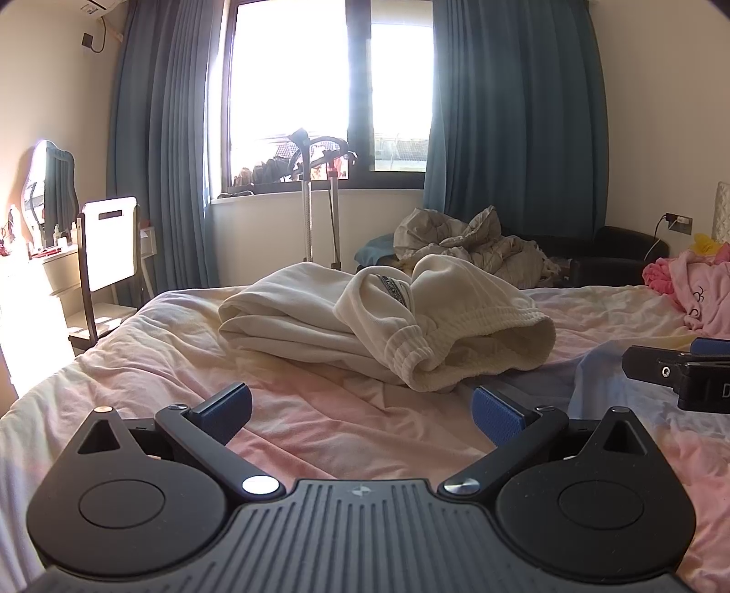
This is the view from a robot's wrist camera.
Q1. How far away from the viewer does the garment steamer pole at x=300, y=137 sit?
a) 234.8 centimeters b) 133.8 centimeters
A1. b

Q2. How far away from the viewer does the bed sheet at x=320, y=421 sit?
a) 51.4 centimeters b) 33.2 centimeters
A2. b

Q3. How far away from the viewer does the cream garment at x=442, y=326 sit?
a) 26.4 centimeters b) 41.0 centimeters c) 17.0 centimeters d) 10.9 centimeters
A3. b

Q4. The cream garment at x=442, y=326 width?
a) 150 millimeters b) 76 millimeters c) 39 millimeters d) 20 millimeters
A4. a

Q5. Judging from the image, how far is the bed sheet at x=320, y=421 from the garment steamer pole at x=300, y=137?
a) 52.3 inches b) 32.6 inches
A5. a

